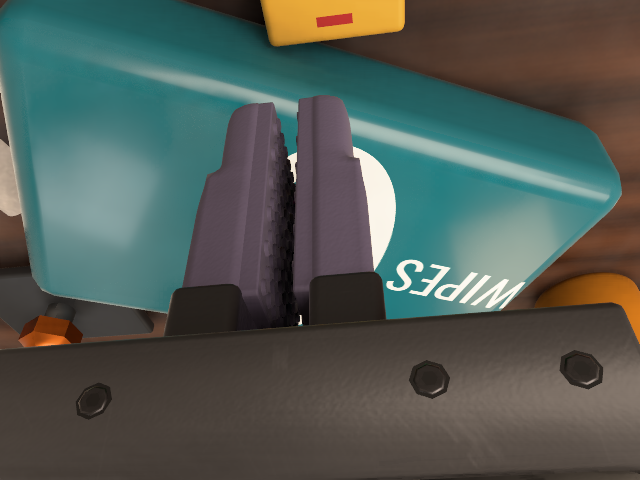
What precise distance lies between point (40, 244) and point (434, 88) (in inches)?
8.25

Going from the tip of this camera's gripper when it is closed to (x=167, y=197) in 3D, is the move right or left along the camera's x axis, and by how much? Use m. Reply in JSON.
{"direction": "left", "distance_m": 0.065}

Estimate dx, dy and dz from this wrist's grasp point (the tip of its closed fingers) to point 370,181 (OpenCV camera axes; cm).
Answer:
(2.8, -0.6, 9.7)

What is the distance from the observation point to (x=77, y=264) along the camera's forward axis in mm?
272

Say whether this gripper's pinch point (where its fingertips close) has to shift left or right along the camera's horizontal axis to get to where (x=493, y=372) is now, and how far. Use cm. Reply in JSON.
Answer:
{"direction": "right", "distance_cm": 2.6}

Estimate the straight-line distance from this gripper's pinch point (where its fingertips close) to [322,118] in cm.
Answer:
2.3

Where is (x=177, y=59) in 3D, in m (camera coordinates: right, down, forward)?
(-0.053, -0.067, 0.190)

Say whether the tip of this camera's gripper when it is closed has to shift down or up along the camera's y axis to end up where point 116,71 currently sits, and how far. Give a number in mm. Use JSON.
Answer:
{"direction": "up", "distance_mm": 41}

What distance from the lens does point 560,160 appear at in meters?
0.232

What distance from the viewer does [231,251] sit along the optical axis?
8.8cm

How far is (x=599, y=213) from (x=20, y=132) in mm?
260

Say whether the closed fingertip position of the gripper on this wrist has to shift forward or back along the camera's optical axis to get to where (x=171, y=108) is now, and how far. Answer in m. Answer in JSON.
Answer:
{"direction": "forward", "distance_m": 0.067}

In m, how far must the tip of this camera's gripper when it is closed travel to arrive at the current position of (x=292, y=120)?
0.078

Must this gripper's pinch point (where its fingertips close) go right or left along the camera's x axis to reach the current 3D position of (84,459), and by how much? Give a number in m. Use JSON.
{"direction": "left", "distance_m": 0.023}

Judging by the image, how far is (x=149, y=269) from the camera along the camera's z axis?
27.5 centimetres

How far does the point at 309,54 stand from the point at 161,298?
0.535ft

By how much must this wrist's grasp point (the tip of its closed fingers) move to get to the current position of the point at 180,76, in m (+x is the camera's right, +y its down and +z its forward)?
(-0.047, -0.041, 0.061)

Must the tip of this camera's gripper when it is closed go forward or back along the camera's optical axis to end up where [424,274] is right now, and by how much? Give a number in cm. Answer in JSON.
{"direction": "forward", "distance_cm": 15.0}

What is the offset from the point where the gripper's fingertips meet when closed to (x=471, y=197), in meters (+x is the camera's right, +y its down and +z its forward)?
(0.075, 0.001, 0.105)

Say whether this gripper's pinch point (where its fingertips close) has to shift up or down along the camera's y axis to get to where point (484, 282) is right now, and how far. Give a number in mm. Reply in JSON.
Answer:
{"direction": "down", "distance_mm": 44}
